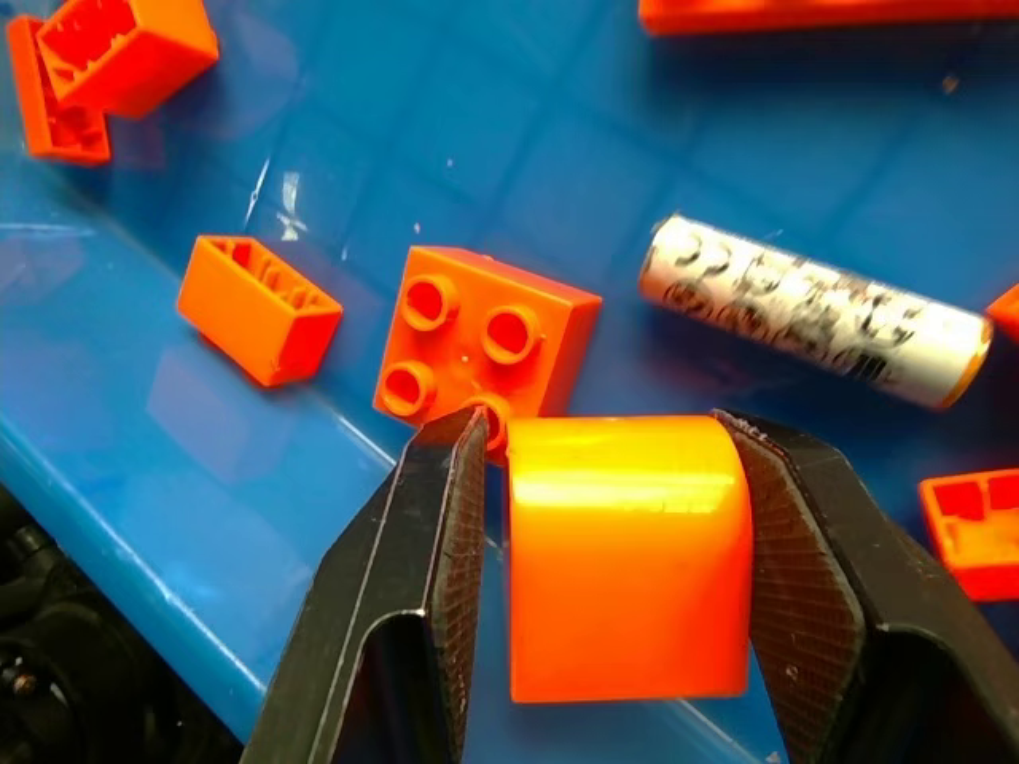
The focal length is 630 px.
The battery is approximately 1.5 centimeters in width.
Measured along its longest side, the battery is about 5.1 centimeters.
